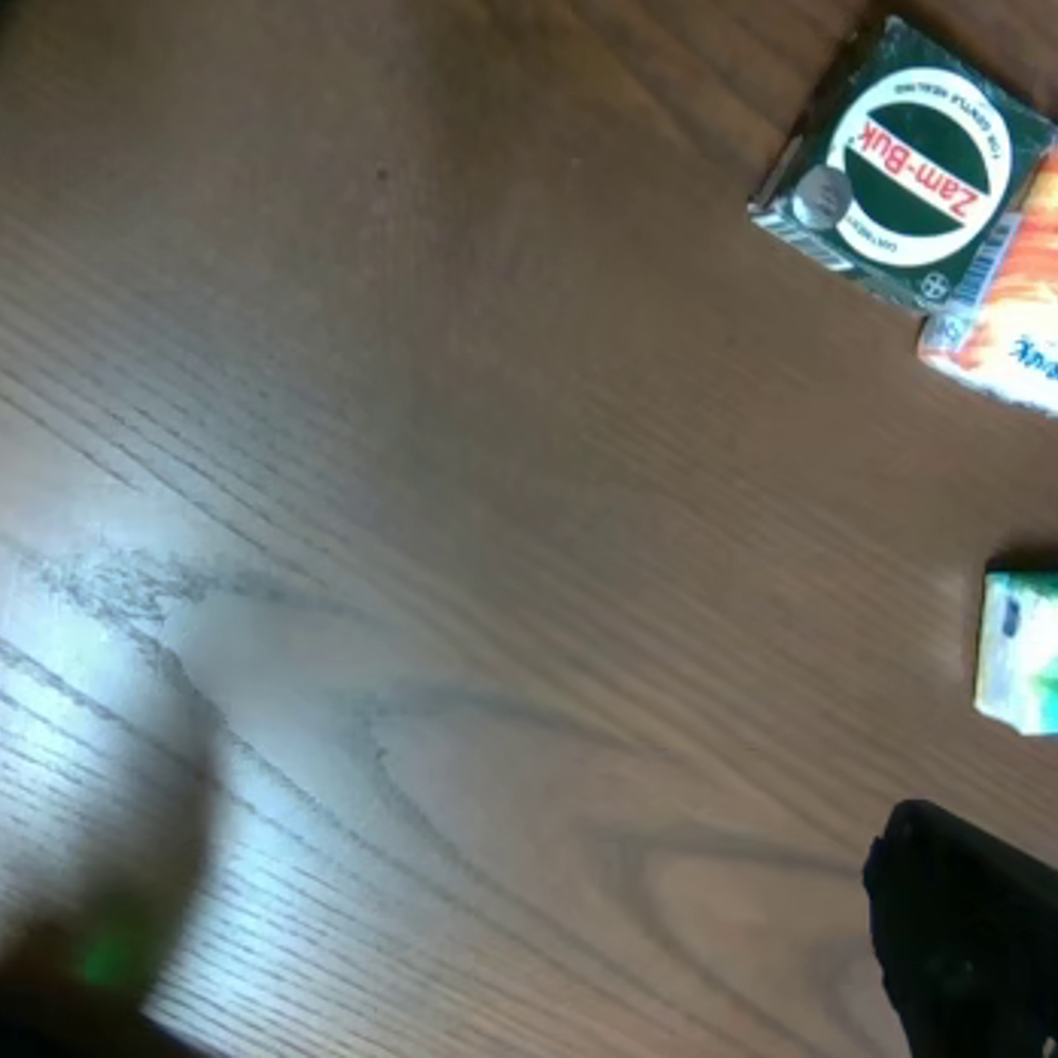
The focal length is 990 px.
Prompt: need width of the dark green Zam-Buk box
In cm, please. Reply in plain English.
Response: Around 7.0 cm, I'd say.

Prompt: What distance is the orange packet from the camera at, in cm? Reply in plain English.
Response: Looks like 29.4 cm.

